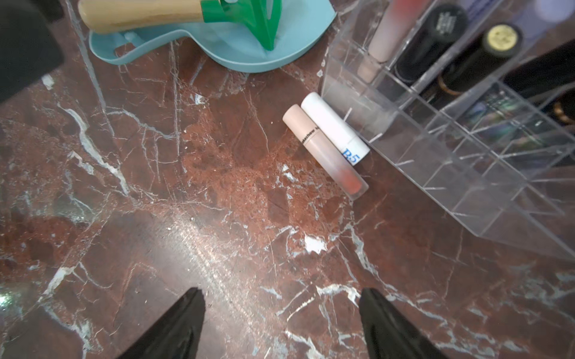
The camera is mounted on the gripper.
side shift to align with the beige lipstick at (324,149): right: 3.5 cm
lateral move to align with the white lipstick at (334,128): right: 4.4 cm
the white lipstick at (334,128) distance from lens: 17.0 cm
end effector to the beige lipstick at (324,149) axial: 10.0 cm
